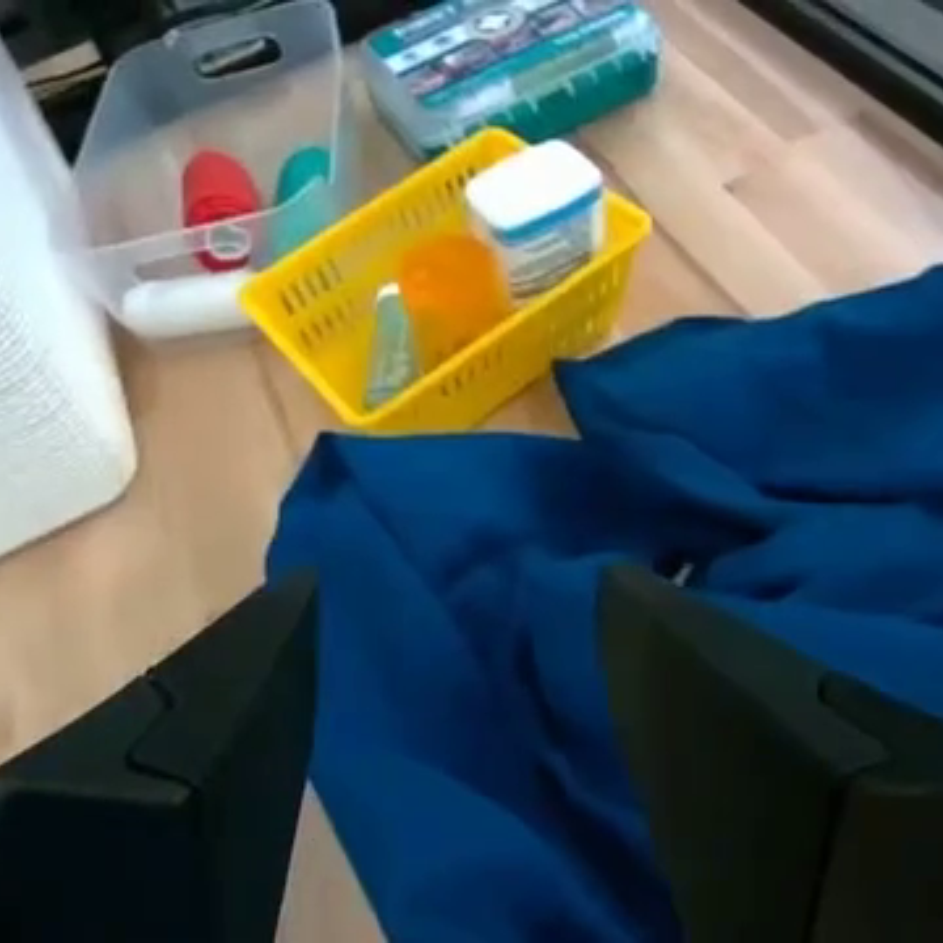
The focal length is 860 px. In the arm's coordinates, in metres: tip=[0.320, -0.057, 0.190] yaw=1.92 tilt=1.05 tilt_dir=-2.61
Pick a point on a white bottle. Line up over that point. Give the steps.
White bottle: at (535, 195)
Spot straight below the gripper: (582, 842)
Offset right in the image ~ 0.013 m (as if seen from straight overhead; perspective puts the point's pixel left of the landing spot)
Offset up in the image ~ 0.241 m
Image right, in the arm's axes = (cos(yaw), sin(yaw)) = (cos(1.92), sin(1.92)) = (-0.342, 0.940)
Image up, in the arm's axes = (-sin(yaw), cos(yaw)) = (-0.940, -0.342)
Move = offset right * image right + offset up * image up = 0.013 * (-0.342, 0.940) + 0.241 * (-0.940, -0.342) = (-0.231, -0.070) m
New position = tip + move = (0.320, -0.057) + (-0.231, -0.070) = (0.089, -0.127) m
Distance to move = sqrt((-0.231)**2 + (-0.070)**2) = 0.241 m
Already lined up (within 0.02 m)? 0.241 >= 0.02, so no
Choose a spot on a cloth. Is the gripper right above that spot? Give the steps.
Cloth: at (925, 462)
Spot straight below the gripper: (582, 842)
Offset right in the image ~ 0.106 m
Offset up in the image ~ 0.096 m
Image right, in the arm's axes = (cos(yaw), sin(yaw)) = (cos(1.92), sin(1.92)) = (-0.342, 0.940)
Image up, in the arm's axes = (-sin(yaw), cos(yaw)) = (-0.940, -0.342)
Move = offset right * image right + offset up * image up = 0.106 * (-0.342, 0.940) + 0.096 * (-0.940, -0.342) = (-0.126, 0.067) m
New position = tip + move = (0.320, -0.057) + (-0.126, 0.067) = (0.194, 0.010) m
Distance to move = sqrt((-0.126)**2 + 0.067**2) = 0.143 m
Lined up (within 0.02 m)? 0.143 >= 0.02, so no
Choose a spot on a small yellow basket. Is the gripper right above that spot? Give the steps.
Small yellow basket: at (307, 299)
Spot straight below the gripper: (582, 842)
Offset right in the image ~ -0.100 m
Offset up in the image ~ 0.261 m
Image right, in the arm's axes = (cos(yaw), sin(yaw)) = (cos(1.92), sin(1.92)) = (-0.342, 0.940)
Image up, in the arm's axes = (-sin(yaw), cos(yaw)) = (-0.940, -0.342)
Move = offset right * image right + offset up * image up = -0.100 * (-0.342, 0.940) + 0.261 * (-0.940, -0.342) = (-0.211, -0.183) m
New position = tip + move = (0.320, -0.057) + (-0.211, -0.183) = (0.109, -0.240) m
Distance to move = sqrt((-0.211)**2 + (-0.183)**2) = 0.279 m
Lined up (within 0.02 m)? 0.279 >= 0.02, so no
